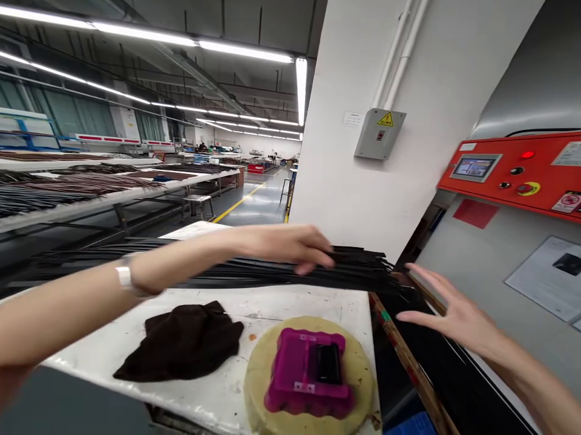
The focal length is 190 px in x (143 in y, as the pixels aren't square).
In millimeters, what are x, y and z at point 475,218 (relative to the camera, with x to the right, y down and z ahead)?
(1181, 9, 1139)

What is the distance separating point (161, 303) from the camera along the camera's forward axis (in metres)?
0.470

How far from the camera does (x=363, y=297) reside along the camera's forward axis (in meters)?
0.518

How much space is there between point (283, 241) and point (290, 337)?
0.839ft

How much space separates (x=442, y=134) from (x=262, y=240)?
110.6 centimetres

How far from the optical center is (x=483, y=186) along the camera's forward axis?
75.1cm

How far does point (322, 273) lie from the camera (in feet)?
1.810

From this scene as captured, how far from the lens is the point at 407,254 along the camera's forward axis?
1893 millimetres

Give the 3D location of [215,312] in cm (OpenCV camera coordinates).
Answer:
(-15.2, 26.0, 41.7)

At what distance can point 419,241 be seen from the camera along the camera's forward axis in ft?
6.945

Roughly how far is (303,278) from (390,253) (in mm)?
956

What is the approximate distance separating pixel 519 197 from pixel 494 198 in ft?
0.272

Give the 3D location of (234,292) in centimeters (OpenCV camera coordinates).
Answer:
(-13.9, 24.9, 50.3)

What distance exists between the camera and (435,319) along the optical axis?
9.33 inches

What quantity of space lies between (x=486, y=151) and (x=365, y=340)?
1048 millimetres

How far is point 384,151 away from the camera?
87.8 centimetres

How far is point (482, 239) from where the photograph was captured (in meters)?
0.928
